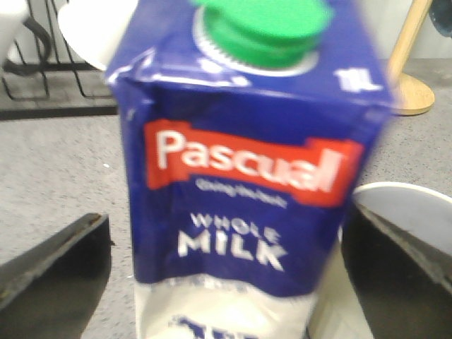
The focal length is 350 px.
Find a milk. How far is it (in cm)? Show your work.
Position in the image: (247, 198)
Opposite edges: (126, 169), (362, 169)
Size in the image = 362 - 126 = 236 px
True size ≈ 6.4 cm
Distance from the camera = focal length × true size / size in the image = 350 × 6.4 / 236 = 9.5 cm
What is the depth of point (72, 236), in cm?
8.2
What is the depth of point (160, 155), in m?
0.092
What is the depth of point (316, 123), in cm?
8.2
